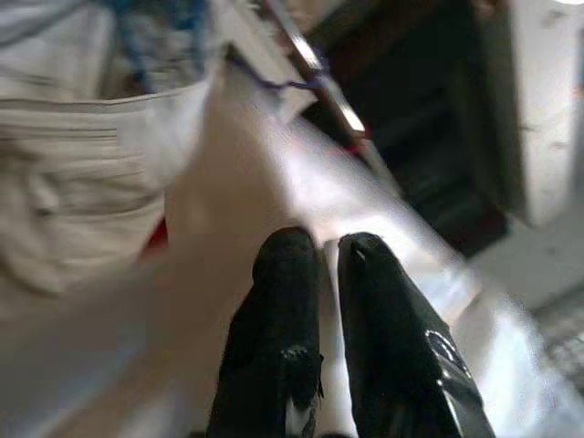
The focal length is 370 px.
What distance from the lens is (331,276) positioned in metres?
0.110

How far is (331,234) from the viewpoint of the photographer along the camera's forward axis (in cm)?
10.3

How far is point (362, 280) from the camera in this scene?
2.93 inches

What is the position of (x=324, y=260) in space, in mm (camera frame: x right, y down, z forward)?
(7, 9, 88)

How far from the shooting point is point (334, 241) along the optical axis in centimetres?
9.1

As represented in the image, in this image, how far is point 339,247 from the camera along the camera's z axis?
82mm

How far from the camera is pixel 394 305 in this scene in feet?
0.217

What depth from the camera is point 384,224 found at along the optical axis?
11.6 centimetres

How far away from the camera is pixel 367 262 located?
0.077 metres

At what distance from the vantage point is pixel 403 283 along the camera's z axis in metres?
0.070

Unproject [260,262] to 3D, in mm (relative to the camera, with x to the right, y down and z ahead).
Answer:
(-8, 9, 81)
